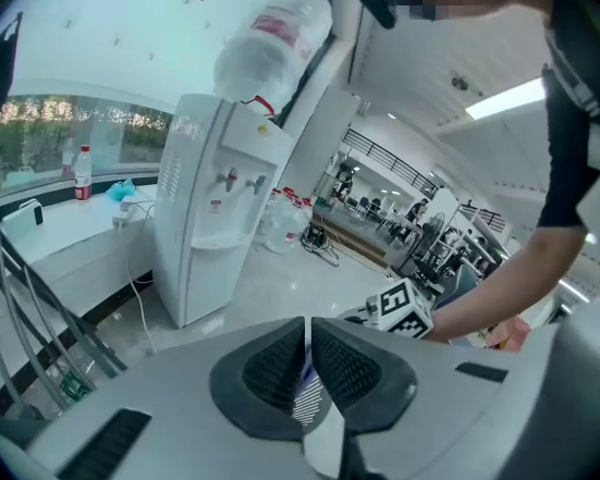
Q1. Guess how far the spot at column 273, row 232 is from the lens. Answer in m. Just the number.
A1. 1.48

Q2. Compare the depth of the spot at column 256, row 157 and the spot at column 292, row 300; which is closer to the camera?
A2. spot at column 256, row 157

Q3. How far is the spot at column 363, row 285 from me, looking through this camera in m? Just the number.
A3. 1.81

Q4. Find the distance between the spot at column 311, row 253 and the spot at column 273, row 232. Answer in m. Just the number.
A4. 0.61

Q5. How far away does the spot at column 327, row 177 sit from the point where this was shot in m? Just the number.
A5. 2.67

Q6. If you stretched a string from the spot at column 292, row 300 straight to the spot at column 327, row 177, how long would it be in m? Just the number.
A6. 2.22

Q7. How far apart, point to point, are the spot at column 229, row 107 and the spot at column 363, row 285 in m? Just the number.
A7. 1.95

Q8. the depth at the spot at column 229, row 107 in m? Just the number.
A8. 0.28

